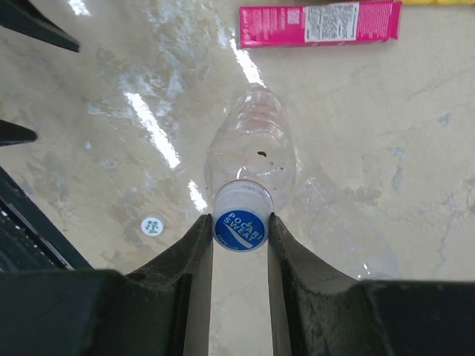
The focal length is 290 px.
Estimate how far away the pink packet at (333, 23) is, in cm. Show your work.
Actual size ≈ 16.5 cm
Edges: (240, 28), (398, 21)
Size in the image = √((398 − 240)² + (28 − 21)²) = 158 px
Distance = focal length × actual size ÷ size in the image = 290 × 16.5 ÷ 158 = 30.3 cm
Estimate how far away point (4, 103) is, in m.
0.328
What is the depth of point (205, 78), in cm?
33.4
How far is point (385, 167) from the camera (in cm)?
39.4
